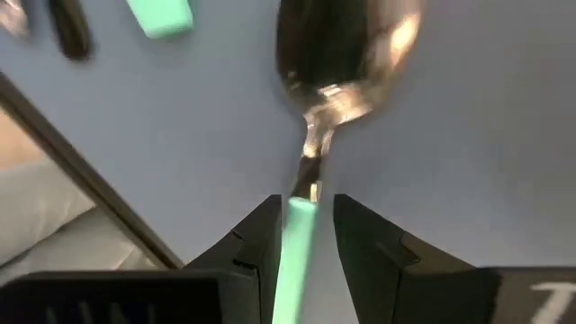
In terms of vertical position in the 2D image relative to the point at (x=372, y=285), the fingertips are further up.
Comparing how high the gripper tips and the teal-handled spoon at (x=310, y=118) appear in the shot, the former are lower.
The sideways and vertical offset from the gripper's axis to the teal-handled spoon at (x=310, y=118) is 0.002 metres to the left and 0.034 metres up.
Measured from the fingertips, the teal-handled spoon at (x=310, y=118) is 0.035 metres away.
